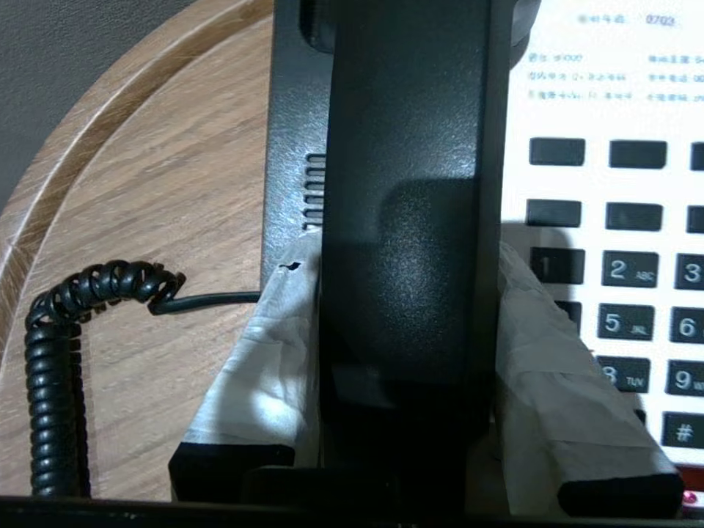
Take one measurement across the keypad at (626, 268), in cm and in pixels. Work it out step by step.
Physical size ~ 1.5 cm
Edge pixels: (603, 268), (657, 270)
Size in the image = sqrt((657 - 603)**2 + (270 - 268)**2) = 54 px
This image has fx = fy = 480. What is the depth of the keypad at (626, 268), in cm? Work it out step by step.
Depth = focal length * physical size / size in the image = 480 * 1.5 / 54 = 13.3 cm
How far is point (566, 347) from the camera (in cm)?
7.9
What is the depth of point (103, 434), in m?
0.199
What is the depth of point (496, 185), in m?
0.090
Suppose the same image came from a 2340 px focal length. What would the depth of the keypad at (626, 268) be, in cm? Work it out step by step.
Depth = focal length * physical size / size in the image = 2340 * 1.5 / 54 = 65.0 cm
